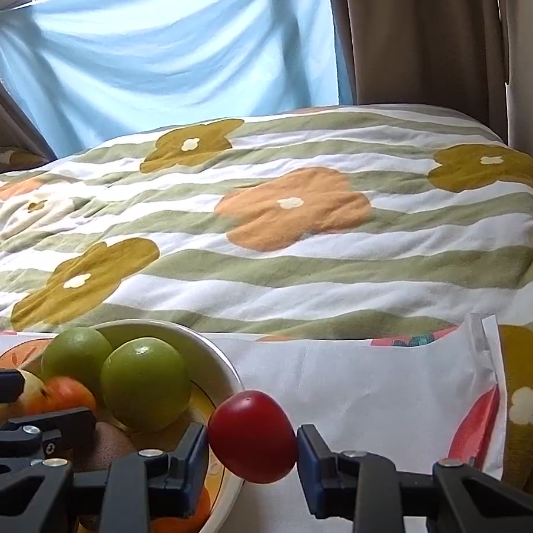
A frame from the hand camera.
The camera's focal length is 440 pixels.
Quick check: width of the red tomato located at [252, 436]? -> Approximately 26 mm
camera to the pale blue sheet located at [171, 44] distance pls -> Approximately 1271 mm
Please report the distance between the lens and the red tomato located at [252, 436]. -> Approximately 135 mm
